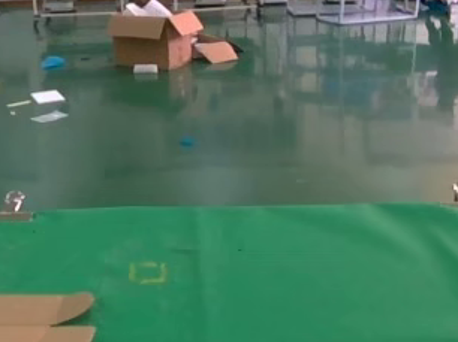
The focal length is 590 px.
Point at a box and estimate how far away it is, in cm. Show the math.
Position in the image: (144, 39)
Endpoints: (113, 41), (190, 41)
Size in pixels = 190 − 113 = 77 px
Real size ≈ 58.8 cm
Depth = focal length × real size ÷ size in pixels = 590 × 58.8 ÷ 77 = 450.5 cm
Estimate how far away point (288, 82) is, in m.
4.329
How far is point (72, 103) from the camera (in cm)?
398.9
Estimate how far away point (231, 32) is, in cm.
592.8
